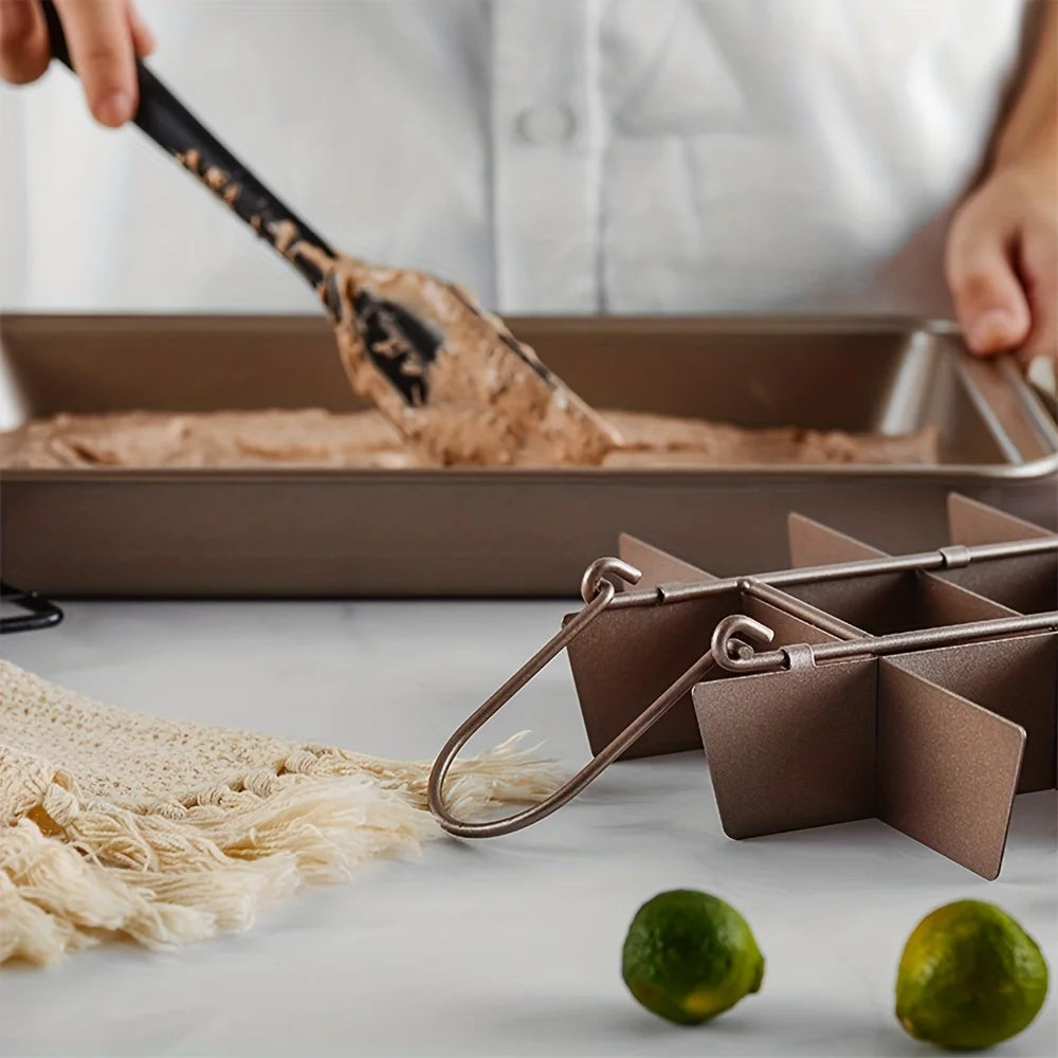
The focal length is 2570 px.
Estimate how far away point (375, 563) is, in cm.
98.5
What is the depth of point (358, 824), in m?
0.78
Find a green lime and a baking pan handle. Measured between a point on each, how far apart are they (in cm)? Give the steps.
Green lime: pixel (969, 978), depth ≈ 68.9 cm
Baking pan handle: pixel (526, 673), depth ≈ 79.7 cm
Gap in the image plane ≈ 14.1 cm
Depth gap = 79.7 - 68.9 = 10.8 cm
Straight-line distance = √(gap in the image plane² + depth gap²) = √(14.1² + 10.8²) = 17.8 cm
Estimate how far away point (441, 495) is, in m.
0.97
